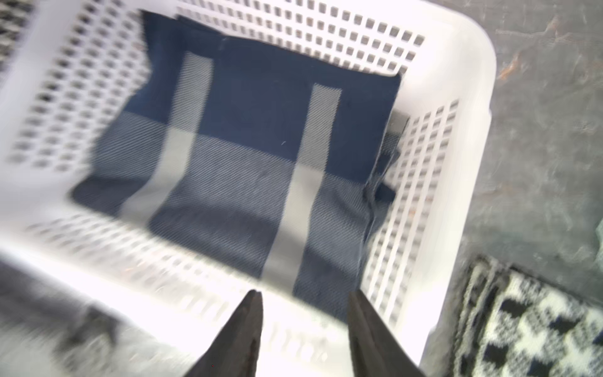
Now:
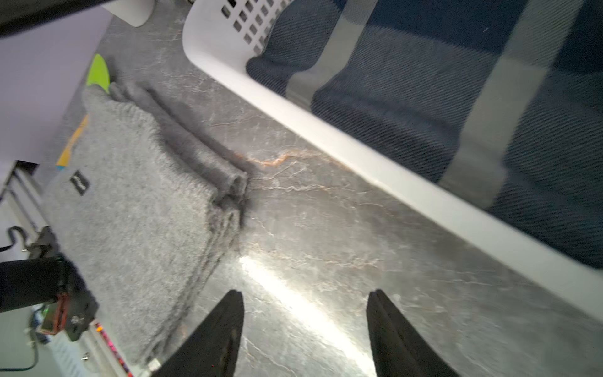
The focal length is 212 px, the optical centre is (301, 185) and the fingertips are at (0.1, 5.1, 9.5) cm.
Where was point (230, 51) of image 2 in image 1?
[41, 189]
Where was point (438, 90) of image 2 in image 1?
[261, 191]
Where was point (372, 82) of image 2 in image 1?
[209, 189]
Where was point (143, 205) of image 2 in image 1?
out of view
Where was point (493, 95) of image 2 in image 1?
[295, 193]
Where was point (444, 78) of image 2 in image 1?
[264, 180]
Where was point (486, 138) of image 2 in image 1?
[296, 226]
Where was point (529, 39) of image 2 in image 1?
[311, 149]
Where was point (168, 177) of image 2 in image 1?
out of view
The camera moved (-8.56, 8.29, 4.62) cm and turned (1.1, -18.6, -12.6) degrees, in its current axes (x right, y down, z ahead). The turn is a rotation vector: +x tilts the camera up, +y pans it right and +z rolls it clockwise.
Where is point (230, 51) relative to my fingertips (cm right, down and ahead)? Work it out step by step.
Match in image 1: (41, 189)
Lens distortion: small, but non-square pixels can throw off triangulation
Depth ≈ 18.6 cm
Right of the camera ≈ -6.2 cm
Down from the camera ≈ -11.0 cm
From the fingertips = (right, down, depth) − fingertips = (-6.2, -11.0, 18.6) − (0.1, 5.1, 9.5) = (-6.3, -16.1, 9.1) cm
Between the fingers? no
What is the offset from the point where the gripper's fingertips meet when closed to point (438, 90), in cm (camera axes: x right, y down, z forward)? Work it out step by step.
Match in image 1: (261, 191)
Lens distortion: small
With the camera's turn undone = (261, 191) rotated by (-1.1, 18.6, 12.6) degrees = (329, 194)
Parallax in x = 329 − 438 = -109 px
Pixels from centre = 329 − 301 = 28 px
Depth = (focal length × move right − pixels from centre × move ahead) ÷ parallax = (212 × (-8.56) − 28 × 4.62) ÷ (-109) = (-1814.72 − 129.36) ÷ (-109) = -1944.08 ÷ (-109) = 17.8 cm
Right of the camera ≈ 11.6 cm
Down from the camera ≈ -7.5 cm
From the fingertips = (right, down, depth) − fingertips = (11.6, -7.5, 17.8) − (0.1, 5.1, 9.5) = (11.5, -12.6, 8.3) cm
Between the fingers? no
